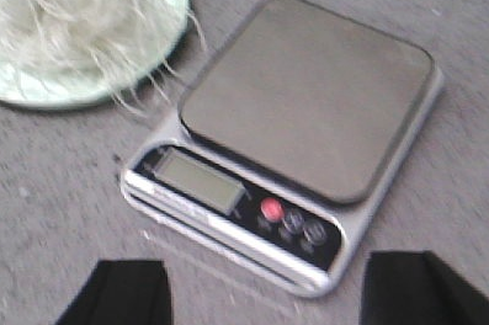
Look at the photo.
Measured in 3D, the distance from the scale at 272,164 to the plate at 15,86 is 19.3 cm.
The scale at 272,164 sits 37.0 cm from the camera.
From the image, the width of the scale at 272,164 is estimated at 14.0 cm.
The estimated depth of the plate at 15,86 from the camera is 42.4 cm.
